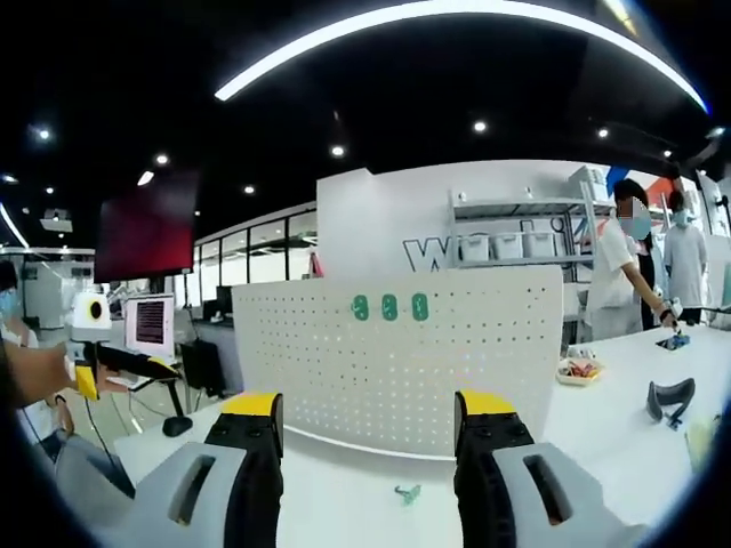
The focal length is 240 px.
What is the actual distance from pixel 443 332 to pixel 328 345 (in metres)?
0.22

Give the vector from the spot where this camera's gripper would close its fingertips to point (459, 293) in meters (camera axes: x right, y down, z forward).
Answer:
(0.132, -0.037, 0.237)

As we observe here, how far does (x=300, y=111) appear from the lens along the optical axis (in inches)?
80.46

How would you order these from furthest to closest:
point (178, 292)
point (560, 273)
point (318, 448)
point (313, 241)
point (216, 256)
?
point (178, 292) > point (216, 256) > point (313, 241) > point (318, 448) > point (560, 273)

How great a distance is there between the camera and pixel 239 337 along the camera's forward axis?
1.833 ft

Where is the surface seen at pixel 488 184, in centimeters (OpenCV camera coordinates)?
(142.2, -117.6, 247.0)

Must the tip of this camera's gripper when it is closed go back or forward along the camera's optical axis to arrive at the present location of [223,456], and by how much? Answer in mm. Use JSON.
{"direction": "back", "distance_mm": 82}

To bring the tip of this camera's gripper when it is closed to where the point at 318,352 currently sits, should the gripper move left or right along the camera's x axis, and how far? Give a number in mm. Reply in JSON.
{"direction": "left", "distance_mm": 114}

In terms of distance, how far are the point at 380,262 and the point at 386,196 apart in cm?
82.9

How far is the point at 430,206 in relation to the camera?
272.1 centimetres

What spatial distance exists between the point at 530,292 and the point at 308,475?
50.8 cm

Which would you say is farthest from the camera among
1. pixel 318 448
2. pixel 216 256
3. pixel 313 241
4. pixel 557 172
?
pixel 216 256

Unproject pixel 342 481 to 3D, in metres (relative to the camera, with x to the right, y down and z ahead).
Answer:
(-0.050, 0.363, 0.329)

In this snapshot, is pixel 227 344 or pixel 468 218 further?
pixel 468 218

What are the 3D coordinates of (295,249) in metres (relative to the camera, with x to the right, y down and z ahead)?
(-1.284, -0.577, 4.039)

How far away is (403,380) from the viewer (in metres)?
0.40

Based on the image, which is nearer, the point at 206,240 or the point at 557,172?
the point at 557,172

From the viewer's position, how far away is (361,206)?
2.88 m

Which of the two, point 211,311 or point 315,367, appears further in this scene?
point 211,311

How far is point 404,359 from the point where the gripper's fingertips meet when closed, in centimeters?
28.6

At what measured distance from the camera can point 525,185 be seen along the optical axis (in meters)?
2.30

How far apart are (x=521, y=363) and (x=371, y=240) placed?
2651mm

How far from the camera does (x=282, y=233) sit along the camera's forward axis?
4.15m

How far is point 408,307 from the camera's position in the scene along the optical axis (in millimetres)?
396

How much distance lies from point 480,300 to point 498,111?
2713 mm

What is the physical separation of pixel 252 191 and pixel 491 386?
4.00 metres

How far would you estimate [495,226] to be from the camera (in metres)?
2.46
